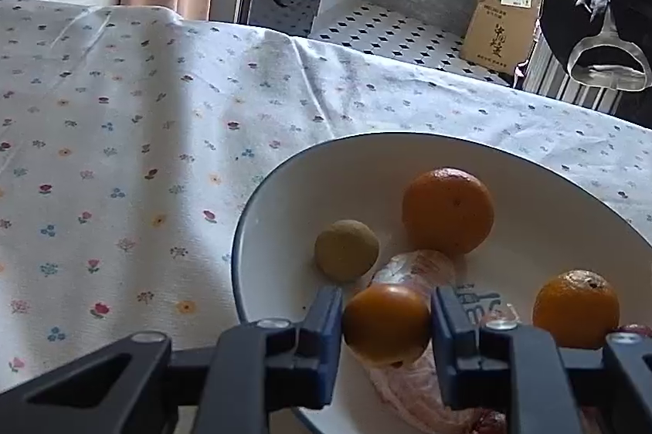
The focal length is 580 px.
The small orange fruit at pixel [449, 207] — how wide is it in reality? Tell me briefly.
Looks like 4.3cm.
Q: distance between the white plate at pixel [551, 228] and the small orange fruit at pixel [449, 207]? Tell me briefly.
6.8cm or so.
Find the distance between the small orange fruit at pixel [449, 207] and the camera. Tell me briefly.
Around 25.9cm.
